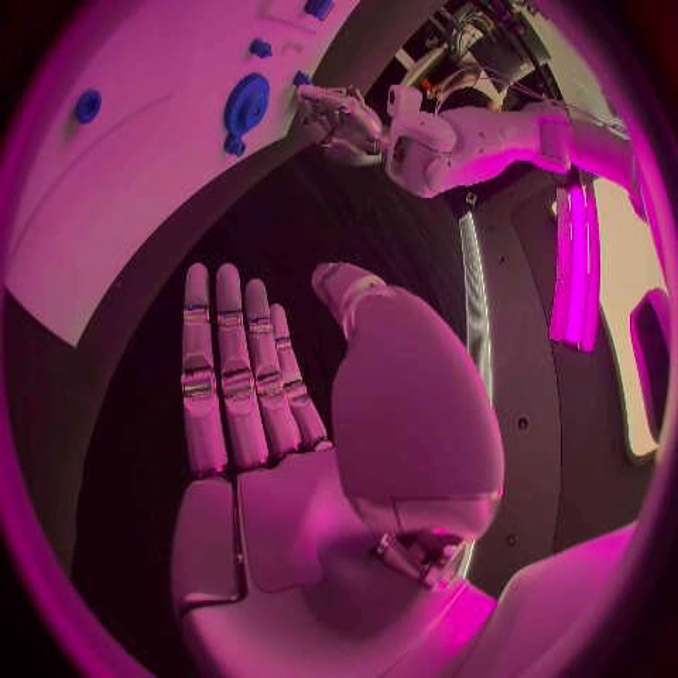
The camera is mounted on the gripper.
what is distance of the spot at pixel 188,165 to the camera

0.124 m

what is distance of the spot at pixel 204,150 to the camera

0.129 m

what is distance of the spot at pixel 194,184 to the camera

0.148 m

